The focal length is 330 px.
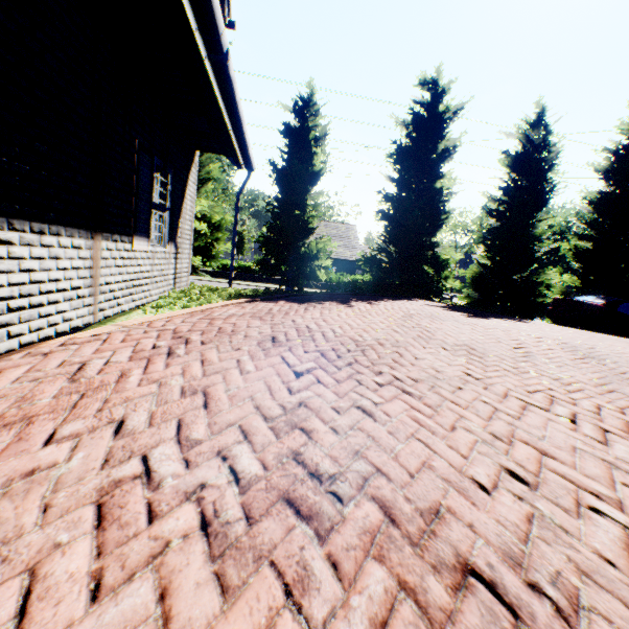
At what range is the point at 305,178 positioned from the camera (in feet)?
47.3

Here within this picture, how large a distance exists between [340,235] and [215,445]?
38.3 meters

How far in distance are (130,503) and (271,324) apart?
3916mm

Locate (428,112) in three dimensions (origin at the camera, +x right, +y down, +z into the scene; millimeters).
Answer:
(5020, -8871, 14342)

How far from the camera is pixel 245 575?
4.15ft

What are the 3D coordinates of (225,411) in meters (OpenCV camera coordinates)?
(-0.65, 0.70, 2.47)

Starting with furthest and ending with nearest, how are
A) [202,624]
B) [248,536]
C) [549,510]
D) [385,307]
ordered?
[385,307], [549,510], [248,536], [202,624]

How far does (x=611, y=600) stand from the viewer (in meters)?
1.30

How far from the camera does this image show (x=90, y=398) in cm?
245

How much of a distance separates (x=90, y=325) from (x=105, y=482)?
12.0 ft

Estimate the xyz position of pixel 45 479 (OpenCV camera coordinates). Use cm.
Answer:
(-128, 78, 164)

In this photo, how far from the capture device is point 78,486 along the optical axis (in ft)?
5.28

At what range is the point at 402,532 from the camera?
153 cm

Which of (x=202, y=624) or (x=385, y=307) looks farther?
(x=385, y=307)

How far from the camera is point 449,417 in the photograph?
9.03 feet

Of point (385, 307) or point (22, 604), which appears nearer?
point (22, 604)

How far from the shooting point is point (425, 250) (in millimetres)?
15104

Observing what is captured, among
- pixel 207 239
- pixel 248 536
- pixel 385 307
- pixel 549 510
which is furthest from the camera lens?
pixel 207 239

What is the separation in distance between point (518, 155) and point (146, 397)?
19.3 metres

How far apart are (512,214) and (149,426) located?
18.9 meters

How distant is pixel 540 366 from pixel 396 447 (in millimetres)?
3379

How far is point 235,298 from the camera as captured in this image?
7.77 m

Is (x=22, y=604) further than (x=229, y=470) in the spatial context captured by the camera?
No
